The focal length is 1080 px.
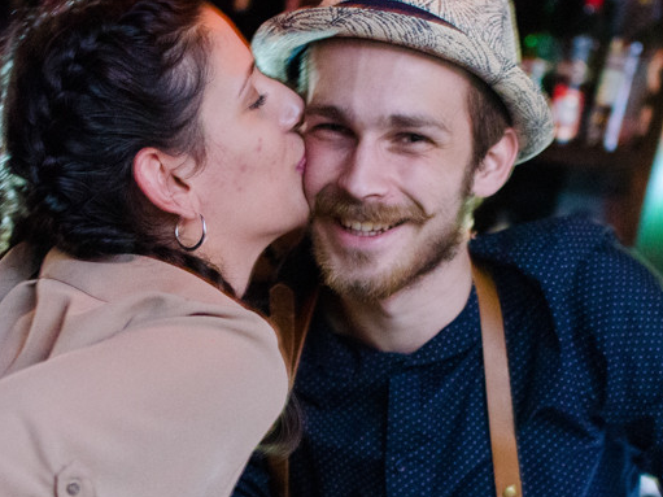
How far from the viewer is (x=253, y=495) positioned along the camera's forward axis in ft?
5.13

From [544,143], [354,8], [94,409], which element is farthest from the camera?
[544,143]

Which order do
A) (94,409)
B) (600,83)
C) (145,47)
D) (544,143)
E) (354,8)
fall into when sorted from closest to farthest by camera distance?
(94,409) → (145,47) → (354,8) → (544,143) → (600,83)

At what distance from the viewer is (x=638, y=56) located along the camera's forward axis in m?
2.87

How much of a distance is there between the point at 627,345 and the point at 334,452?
437mm

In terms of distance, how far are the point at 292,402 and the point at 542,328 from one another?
0.37 m

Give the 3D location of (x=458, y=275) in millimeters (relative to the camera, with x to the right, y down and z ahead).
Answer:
(187, 40, 1589)

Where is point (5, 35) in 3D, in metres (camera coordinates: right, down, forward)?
(-0.39, -0.25, 1.29)

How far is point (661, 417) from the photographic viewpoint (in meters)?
1.45

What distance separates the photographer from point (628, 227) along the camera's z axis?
2.69 m

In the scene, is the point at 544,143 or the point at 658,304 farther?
the point at 544,143

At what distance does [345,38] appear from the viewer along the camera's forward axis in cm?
154

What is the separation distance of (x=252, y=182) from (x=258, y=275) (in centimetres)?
46

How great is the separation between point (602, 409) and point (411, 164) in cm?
44

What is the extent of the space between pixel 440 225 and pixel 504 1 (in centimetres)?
34

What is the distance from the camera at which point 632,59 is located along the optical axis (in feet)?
9.40

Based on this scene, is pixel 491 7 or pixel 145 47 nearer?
pixel 145 47

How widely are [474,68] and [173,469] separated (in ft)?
2.79

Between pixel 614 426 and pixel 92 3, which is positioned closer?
pixel 92 3

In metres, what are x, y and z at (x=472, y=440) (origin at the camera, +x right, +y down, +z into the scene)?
(0.20, 0.27, 1.50)

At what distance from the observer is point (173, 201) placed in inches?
47.0

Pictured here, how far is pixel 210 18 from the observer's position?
1225mm

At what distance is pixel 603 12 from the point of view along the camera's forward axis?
9.79 feet
